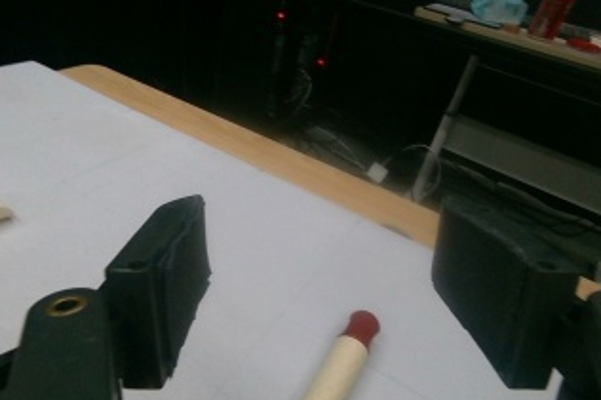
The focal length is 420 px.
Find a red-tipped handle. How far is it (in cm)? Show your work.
Position in the image: (333, 372)
Endpoints: (319, 373), (350, 390)
Size in pixels = sqrt((350 - 319)^2 + (390 - 373)^2) = 35 px
Physical size: about 2.1 cm
Depth = focal length * physical size / size in pixels = 420 * 2.1 / 35 = 25.2 cm
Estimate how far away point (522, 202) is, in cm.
172.9
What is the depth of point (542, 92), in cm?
136.0
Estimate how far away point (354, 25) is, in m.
1.781
